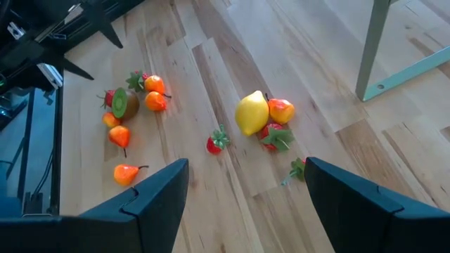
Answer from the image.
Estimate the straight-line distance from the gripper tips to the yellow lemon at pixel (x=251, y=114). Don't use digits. eighteen centimetres
